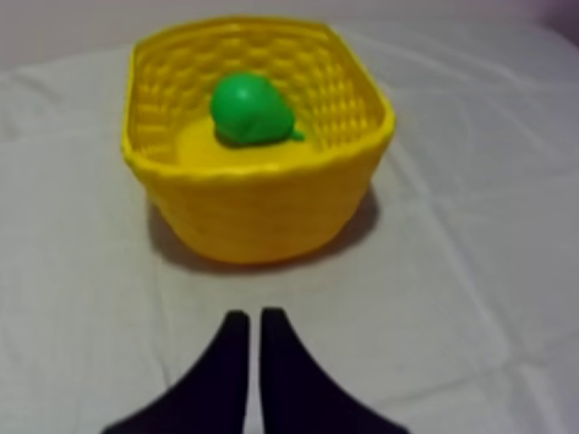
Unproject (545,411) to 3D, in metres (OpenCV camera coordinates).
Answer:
(0.171, 0.128, 0.264)

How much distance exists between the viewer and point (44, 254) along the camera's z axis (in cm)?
33.9

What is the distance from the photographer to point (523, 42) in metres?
0.648

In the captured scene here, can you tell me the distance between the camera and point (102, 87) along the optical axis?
507 millimetres

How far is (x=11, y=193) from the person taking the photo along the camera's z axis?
0.384 meters

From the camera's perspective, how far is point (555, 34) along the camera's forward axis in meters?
0.697

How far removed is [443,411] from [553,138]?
0.355 metres

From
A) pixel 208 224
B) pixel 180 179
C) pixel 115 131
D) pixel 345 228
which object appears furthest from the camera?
pixel 115 131

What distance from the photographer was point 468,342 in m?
0.302

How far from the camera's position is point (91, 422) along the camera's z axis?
252 mm

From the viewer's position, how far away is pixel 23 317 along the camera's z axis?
300 mm

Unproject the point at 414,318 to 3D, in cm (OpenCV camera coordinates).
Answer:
(8.6, 7.0, 31.5)

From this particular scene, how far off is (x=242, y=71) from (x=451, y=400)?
33.5 centimetres

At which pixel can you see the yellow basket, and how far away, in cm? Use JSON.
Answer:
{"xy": [252, 212], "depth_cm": 28.6}

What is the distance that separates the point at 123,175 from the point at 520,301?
347 millimetres

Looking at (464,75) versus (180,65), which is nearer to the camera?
(180,65)

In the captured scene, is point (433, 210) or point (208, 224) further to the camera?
point (433, 210)

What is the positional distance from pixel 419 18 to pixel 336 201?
492mm
